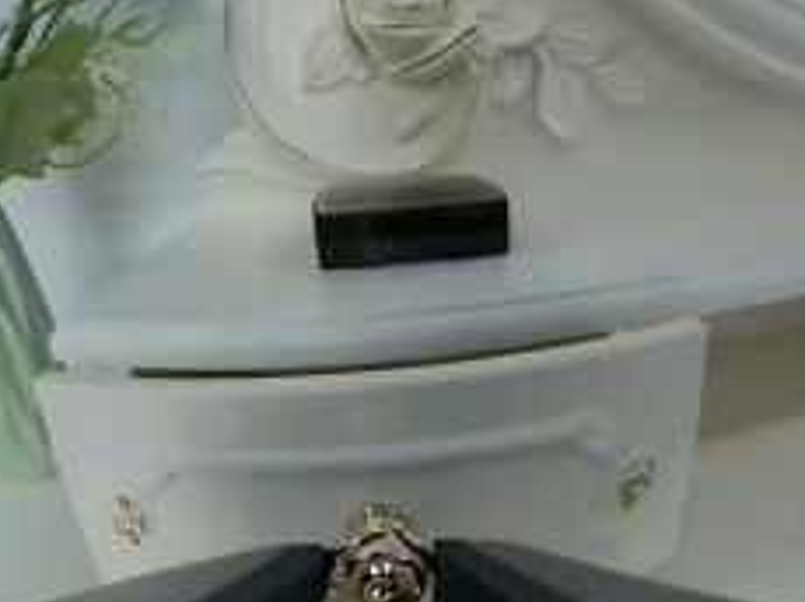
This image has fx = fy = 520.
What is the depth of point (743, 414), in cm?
21.2
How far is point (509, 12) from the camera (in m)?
0.227
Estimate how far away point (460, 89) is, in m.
0.237
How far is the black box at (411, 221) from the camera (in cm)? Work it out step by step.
Real size ≈ 6.0 cm
Edge pixels: (317, 230), (506, 213)
Size in pixels = sqrt((506 - 317)^2 + (230 - 213)^2) = 190 px
Distance from the camera = focal length * real size / size in pixels = 520 * 6.0 / 190 = 16.4 cm
